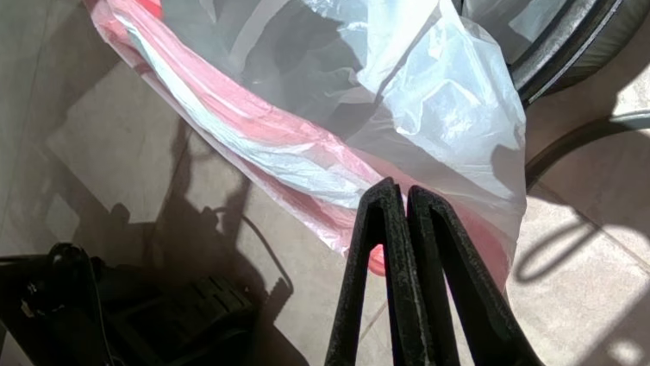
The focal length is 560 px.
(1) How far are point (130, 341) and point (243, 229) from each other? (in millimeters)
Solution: Around 159 mm.
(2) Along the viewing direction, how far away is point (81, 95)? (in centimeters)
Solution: Around 72.8 cm.
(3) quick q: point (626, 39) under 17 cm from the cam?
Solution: No.
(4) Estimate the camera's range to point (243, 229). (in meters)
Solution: Around 0.597 m.
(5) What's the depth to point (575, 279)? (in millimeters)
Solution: Around 419 mm.
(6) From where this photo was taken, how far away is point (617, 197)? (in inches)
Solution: Around 15.6 in.
